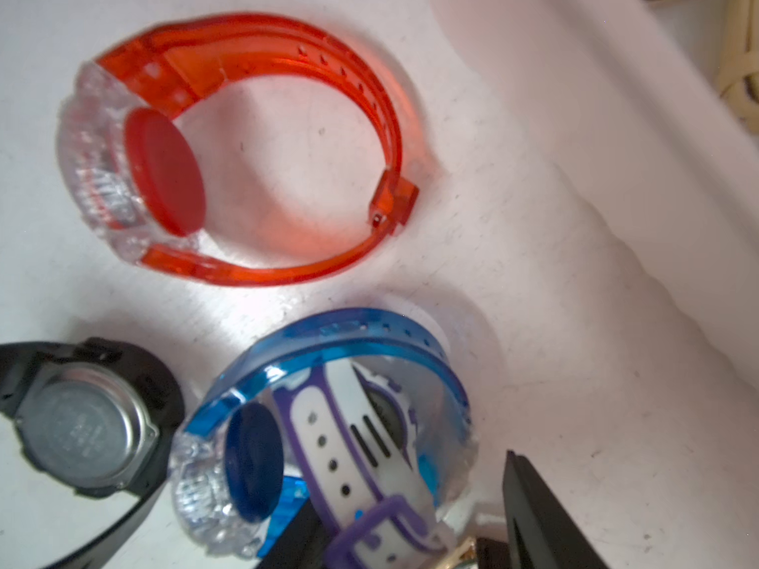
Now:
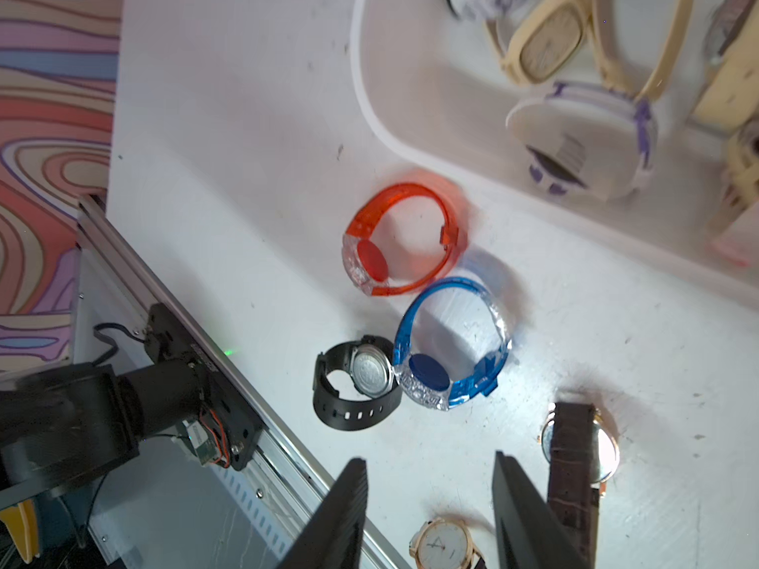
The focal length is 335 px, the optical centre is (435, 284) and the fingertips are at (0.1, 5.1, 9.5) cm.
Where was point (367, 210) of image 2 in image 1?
[186, 39]
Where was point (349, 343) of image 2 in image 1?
[34, 348]
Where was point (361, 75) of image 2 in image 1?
out of view
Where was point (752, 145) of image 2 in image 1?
out of view
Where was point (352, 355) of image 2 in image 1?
[37, 379]
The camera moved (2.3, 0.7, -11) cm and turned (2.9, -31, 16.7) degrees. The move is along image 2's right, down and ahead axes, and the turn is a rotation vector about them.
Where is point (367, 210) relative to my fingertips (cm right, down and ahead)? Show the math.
In image 1: (186, 39)
Lens distortion: small
Without the rotation = (186, 39) rotated by (-2.9, 31, -16.7) degrees = (363, 153)
Parallax in y = 153 - 210 = -57 px
Pixels from centre = 153 - 284 = -131 px
Depth = (focal length × move down - pixels from centre × move ahead) / parallax = (335 × 0.7 - (-131) × (-11)) / (-57) = (234.5 - 1441) / (-57) = -1206.5 / (-57) = 21.2 cm
Right of the camera ≈ -4.4 cm
Down from the camera ≈ -4.4 cm
Offset = (right, down, depth) - fingertips = (-4.4, -4.4, 21.2) - (0.1, 5.1, 9.5) = (-4.5, -9.5, 11.7) cm
Between the fingers? no
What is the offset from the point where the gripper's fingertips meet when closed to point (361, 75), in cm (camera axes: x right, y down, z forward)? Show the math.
In image 1: out of view, so can't triangulate
Depth ≈ 16.5 cm
Right of the camera ≈ -3.7 cm
Down from the camera ≈ -9.6 cm
Offset = (right, down, depth) - fingertips = (-3.7, -9.6, 16.5) - (0.1, 5.1, 9.5) = (-3.8, -14.7, 7.0) cm
Between the fingers? no
